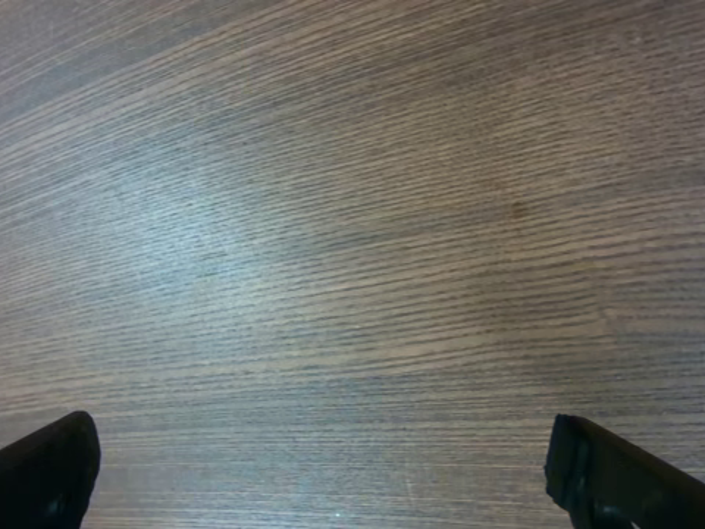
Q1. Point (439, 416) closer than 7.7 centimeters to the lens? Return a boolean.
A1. False

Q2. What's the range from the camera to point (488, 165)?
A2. 17.0 centimeters

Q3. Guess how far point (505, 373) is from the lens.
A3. 17.5 centimeters

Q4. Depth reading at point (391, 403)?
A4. 18.9 centimeters

